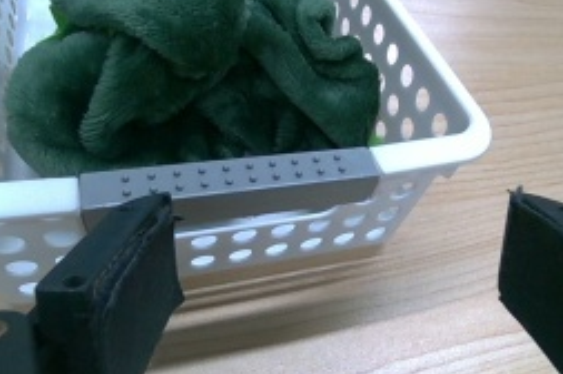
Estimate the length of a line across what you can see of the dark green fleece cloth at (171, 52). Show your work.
Actual size ≈ 12.4 cm
Edges: (27, 52), (361, 52)
Apparent size = 361 − 27 = 334 px
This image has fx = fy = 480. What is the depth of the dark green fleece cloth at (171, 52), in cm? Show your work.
Depth = focal length × actual size / apparent size = 480 × 12.4 / 334 = 17.8 cm
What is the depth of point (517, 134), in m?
0.28
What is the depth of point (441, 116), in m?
0.17
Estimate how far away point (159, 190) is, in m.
0.12
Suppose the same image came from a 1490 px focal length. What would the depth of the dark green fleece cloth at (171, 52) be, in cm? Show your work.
Depth = focal length × actual size / apparent size = 1490 × 12.4 / 334 = 55.3 cm
